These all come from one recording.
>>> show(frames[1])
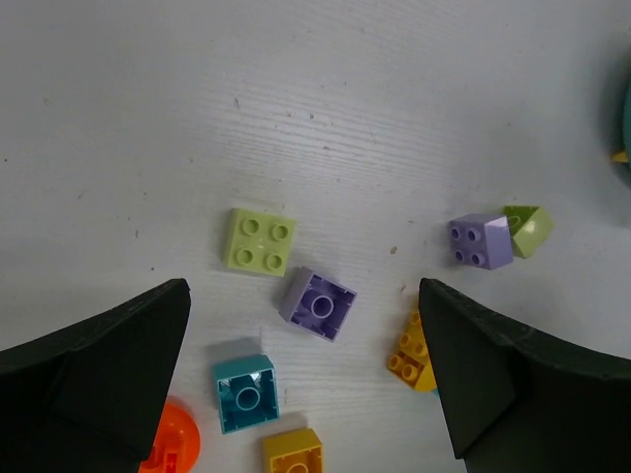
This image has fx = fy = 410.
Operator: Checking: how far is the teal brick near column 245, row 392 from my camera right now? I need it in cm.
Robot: 22.2
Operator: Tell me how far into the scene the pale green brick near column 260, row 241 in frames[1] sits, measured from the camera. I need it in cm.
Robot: 21.2
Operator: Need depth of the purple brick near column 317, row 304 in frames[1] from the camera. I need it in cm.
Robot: 23.5
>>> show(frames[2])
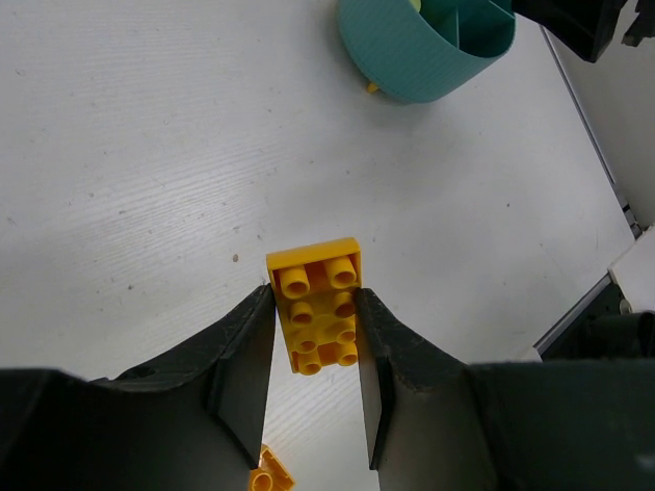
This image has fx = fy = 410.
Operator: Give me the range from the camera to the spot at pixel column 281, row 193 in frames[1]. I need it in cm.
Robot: 23.4
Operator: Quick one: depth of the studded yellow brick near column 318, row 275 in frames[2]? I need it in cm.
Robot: 14.6
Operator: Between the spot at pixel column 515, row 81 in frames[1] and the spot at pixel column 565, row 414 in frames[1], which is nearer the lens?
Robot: spot at pixel column 565, row 414 in frames[1]
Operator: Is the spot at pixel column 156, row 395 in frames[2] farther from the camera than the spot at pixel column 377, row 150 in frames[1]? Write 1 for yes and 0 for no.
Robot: 0
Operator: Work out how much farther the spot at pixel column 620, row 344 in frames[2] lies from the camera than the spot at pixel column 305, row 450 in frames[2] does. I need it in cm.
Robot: 14.7
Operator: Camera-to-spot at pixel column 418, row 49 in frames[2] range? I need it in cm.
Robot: 32.5
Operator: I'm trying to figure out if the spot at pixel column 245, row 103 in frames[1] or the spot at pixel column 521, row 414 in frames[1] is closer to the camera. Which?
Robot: spot at pixel column 521, row 414 in frames[1]
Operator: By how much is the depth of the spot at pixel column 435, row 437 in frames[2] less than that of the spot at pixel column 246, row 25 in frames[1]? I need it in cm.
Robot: 16.9
